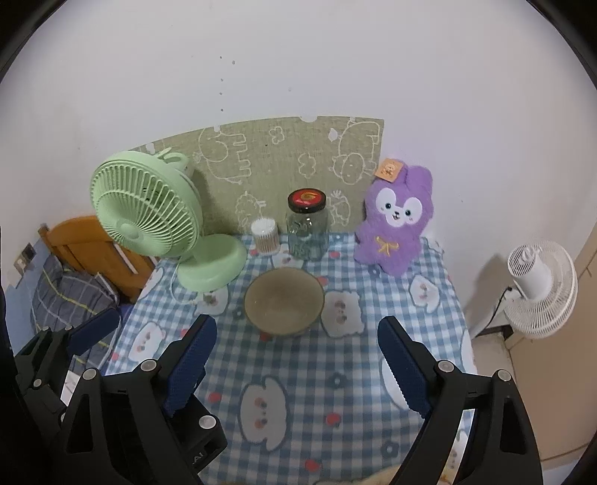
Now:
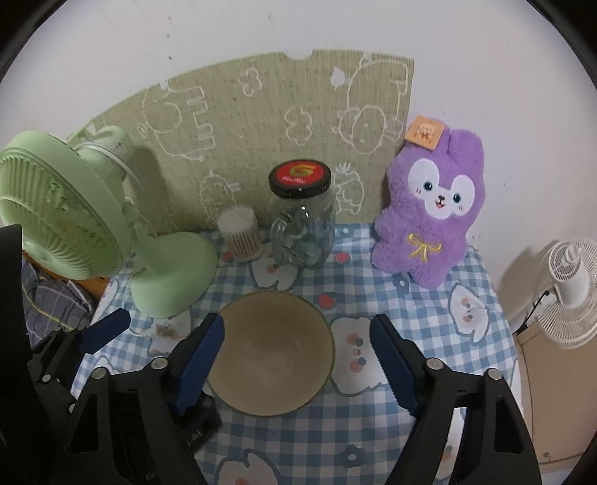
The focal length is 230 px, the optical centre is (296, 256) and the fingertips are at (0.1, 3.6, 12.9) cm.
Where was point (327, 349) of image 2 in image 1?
[319, 303]
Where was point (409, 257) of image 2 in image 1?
[377, 252]
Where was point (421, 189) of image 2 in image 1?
[383, 207]
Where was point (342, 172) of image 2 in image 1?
[335, 197]
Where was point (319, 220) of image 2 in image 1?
[318, 229]
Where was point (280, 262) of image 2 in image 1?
[292, 255]
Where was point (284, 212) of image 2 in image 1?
[296, 221]
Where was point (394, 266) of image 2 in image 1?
[368, 259]
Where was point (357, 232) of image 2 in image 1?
[345, 238]
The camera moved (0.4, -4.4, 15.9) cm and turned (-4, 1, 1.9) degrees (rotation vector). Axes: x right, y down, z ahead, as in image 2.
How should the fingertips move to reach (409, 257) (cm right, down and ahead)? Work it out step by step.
Same point in image 1: (377, 252)
Lens distortion: too large to triangulate
Depth by eye: about 26.8 cm
Right of the camera: about 14.4 cm
Down from the camera: about 0.1 cm
Offset = (right, down, depth) - fingertips = (14.4, 0.1, 26.8) - (0.1, 3.6, 12.9) = (14.3, -3.5, 13.9) cm
Would closing now pinch that exact spot? no
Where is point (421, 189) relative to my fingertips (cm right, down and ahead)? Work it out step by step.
Same point in image 1: (383, 207)
Lens distortion: too large to triangulate
Depth by eye: about 23.3 cm
Right of the camera: about 14.6 cm
Down from the camera: about -7.9 cm
Offset = (right, down, depth) - fingertips = (14.6, -7.9, 23.3) - (0.1, 3.6, 12.9) = (14.5, -11.5, 10.4) cm
Would closing now pinch that exact spot? no
